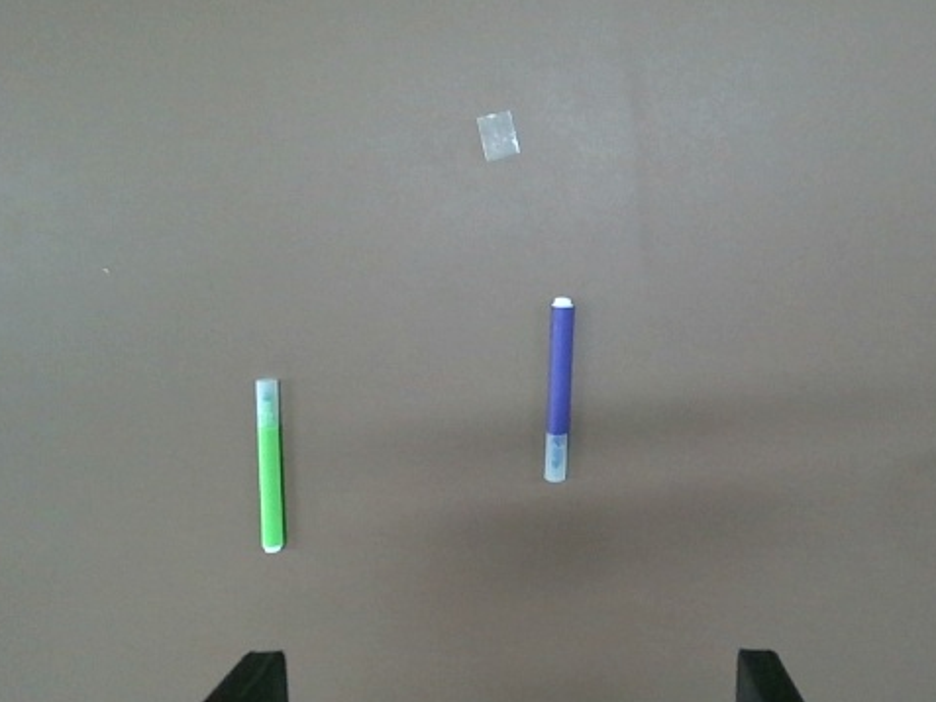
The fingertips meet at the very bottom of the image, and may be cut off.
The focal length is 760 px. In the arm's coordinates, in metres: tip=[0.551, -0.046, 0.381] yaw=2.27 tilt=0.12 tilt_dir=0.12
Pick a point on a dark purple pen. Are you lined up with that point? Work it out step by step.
Dark purple pen: pixel (556, 391)
Spot straight below the gripper: (582, 366)
Gap right in the image ≈ -0.019 m
Gap up in the image ≈ -0.017 m
Image right, in the arm's axes = (cos(yaw), sin(yaw)) = (cos(2.27), sin(2.27)) = (-0.644, 0.765)
Image up, in the arm's axes = (-sin(yaw), cos(yaw)) = (-0.765, -0.644)
Move = gap right × image right + gap up × image up = -0.019 × (-0.644, 0.765) + (-0.017) × (-0.765, -0.644) = (0.025, -0.004) m
Target = tip + move = (0.551, -0.046) + (0.025, -0.004) = (0.576, -0.050) m
Length of the move = √(0.025² + (-0.004)²) = 0.025 m
Lined up (within 0.02 m)? 0.025 ≥ 0.02, so no
